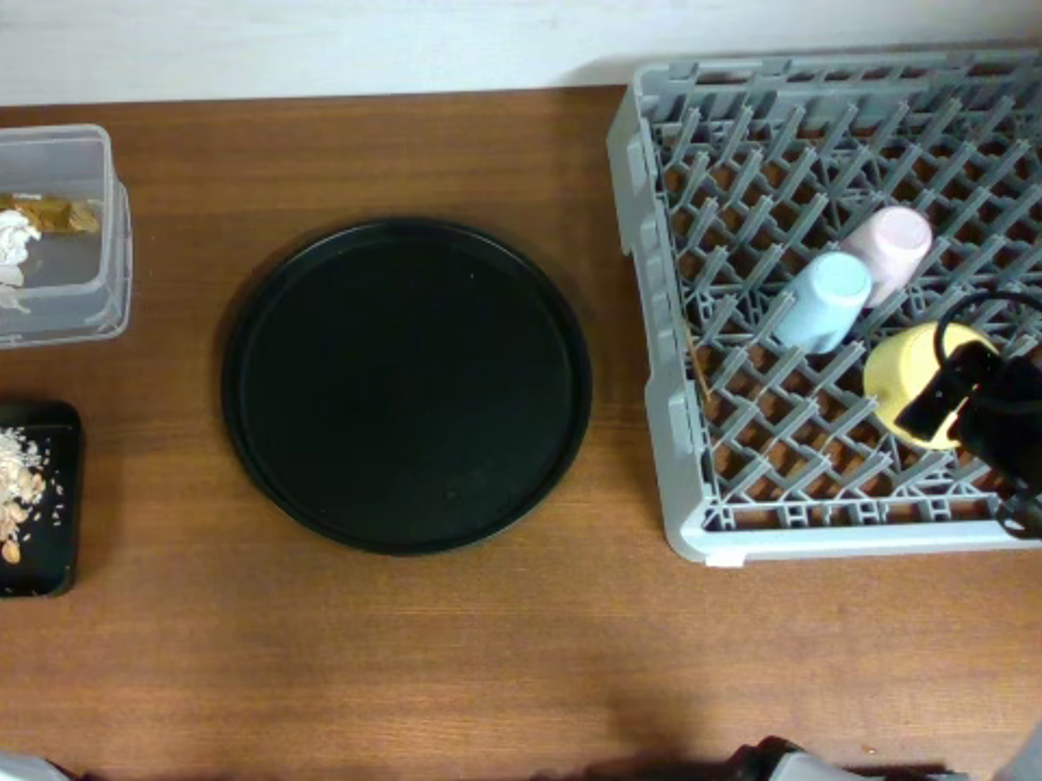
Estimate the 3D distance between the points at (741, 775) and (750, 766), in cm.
0.9
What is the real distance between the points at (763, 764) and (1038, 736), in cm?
30.6
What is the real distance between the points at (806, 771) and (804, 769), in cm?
0.4
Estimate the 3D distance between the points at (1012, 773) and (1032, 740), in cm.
1.9
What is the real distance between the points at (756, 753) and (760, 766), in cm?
1.0
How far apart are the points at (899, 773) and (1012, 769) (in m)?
0.066
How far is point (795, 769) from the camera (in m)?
0.656
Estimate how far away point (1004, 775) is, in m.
0.419
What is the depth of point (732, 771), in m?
0.720
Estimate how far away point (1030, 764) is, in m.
0.408
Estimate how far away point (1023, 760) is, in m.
0.416
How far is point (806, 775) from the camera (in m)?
0.640
